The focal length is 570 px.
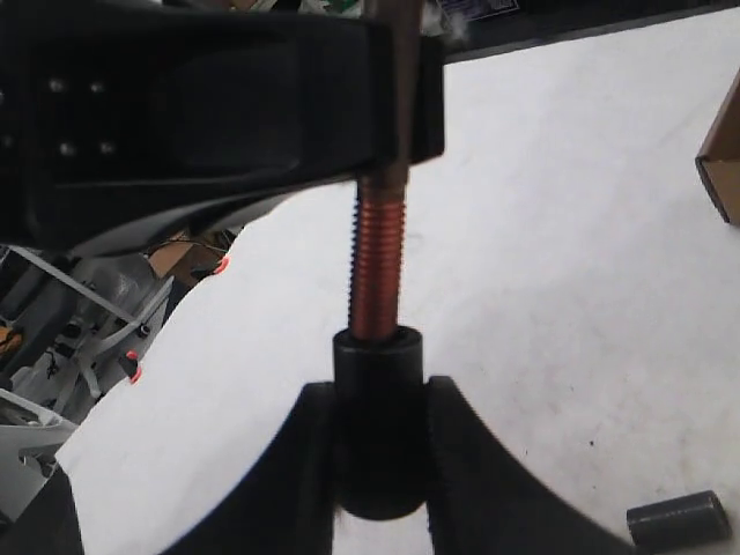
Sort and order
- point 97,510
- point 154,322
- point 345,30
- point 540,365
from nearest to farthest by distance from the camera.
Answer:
point 345,30, point 540,365, point 97,510, point 154,322

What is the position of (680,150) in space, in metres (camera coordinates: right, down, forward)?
(0.184, -0.061, 0.343)

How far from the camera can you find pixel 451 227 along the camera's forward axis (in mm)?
437

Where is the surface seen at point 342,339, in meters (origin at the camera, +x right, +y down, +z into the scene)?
(-0.006, 0.017, 0.111)

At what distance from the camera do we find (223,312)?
0.584 meters

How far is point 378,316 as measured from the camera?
10.7cm

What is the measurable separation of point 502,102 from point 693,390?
0.320 meters

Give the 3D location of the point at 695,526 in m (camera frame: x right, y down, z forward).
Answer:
(0.116, 0.100, 0.207)

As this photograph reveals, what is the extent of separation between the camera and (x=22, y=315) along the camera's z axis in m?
2.869

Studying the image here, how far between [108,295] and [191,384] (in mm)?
2772

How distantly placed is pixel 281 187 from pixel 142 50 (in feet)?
0.106

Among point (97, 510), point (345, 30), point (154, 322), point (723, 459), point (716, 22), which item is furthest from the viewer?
point (154, 322)

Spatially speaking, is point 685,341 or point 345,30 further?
point 685,341

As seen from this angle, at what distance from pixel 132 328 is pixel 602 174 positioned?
276.9 cm

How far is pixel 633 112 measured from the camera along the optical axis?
0.390 meters

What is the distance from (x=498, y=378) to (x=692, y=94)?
0.224 metres

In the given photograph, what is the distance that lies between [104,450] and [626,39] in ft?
1.948

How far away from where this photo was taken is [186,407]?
20.11 inches

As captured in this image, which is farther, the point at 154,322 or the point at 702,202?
the point at 154,322

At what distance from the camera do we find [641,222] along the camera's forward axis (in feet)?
1.077

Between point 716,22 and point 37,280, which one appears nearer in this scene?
point 716,22

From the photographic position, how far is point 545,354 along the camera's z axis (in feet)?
1.024

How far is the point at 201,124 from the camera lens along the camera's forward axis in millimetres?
99
